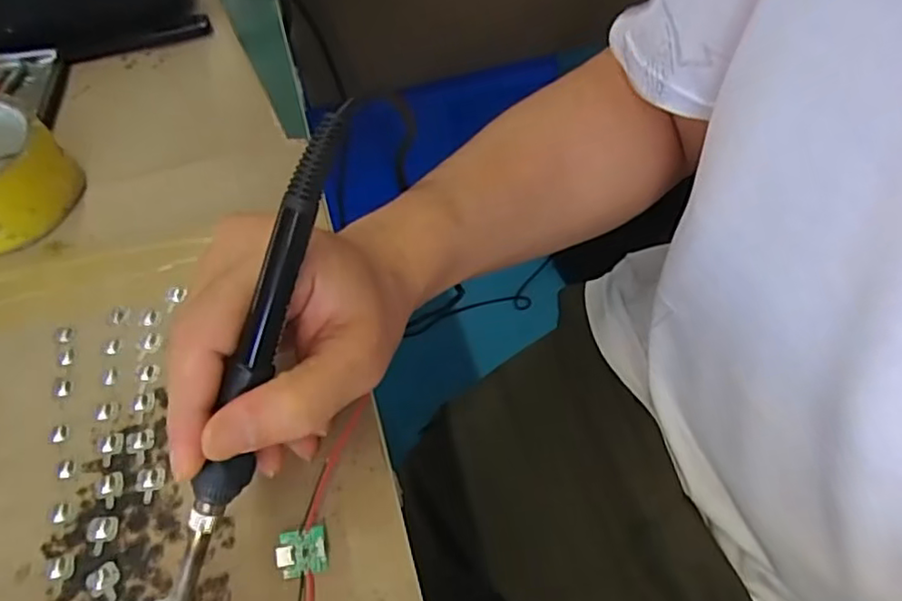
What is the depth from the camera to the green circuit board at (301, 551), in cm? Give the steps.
Edges: (300, 528), (300, 579)
Physical size parallel to the image plane: about 2.1 cm
Size in pixels = 579 - 528 = 51 px
Focal length: about 630 px
Depth = focal length * physical size / size in pixels = 630 * 2.1 / 51 = 25.9 cm
